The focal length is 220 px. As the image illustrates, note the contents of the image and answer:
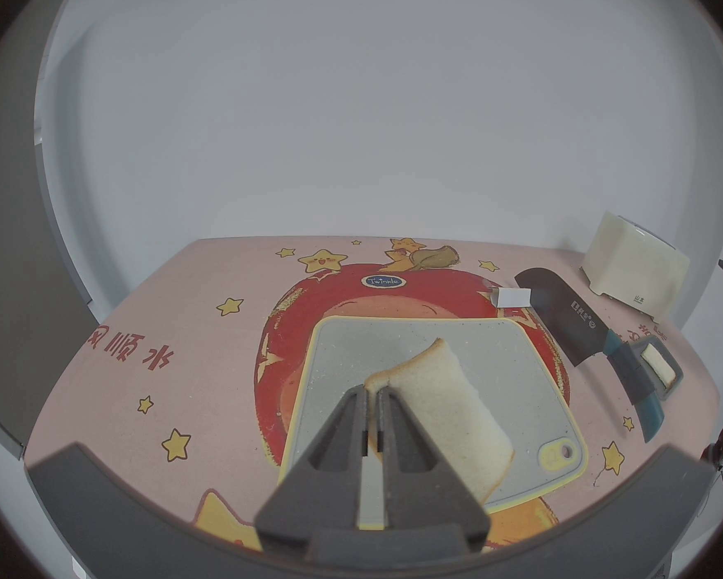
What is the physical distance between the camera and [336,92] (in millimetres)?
324

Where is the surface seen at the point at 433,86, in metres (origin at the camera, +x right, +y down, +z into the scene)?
(0.144, -0.411, 0.327)

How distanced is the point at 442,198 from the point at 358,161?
20.0 centimetres

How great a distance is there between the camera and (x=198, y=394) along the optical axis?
202mm

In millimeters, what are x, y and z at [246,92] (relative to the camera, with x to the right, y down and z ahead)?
(-228, -378, 299)

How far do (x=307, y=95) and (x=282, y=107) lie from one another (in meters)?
0.05

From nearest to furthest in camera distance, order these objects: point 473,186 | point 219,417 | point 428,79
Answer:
1. point 219,417
2. point 428,79
3. point 473,186

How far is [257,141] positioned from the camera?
350 millimetres

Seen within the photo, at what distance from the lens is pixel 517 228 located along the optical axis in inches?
19.33

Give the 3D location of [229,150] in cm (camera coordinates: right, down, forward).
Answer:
(-26.7, -27.3, 35.0)

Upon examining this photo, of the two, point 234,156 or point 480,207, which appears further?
point 480,207

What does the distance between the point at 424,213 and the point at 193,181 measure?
0.51 meters

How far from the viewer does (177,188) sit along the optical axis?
364 mm

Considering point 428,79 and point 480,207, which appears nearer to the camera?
point 428,79

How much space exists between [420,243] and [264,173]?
366 mm

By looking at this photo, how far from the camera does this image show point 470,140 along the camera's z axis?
385 mm

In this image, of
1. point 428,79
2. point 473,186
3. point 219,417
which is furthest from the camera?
point 473,186

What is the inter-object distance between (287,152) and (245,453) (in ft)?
1.54

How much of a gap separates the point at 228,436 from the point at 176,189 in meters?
0.49

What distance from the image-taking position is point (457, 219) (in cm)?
46.9

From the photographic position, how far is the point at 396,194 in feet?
1.41

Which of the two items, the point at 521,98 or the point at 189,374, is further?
the point at 521,98

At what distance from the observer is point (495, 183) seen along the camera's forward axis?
1.418 feet
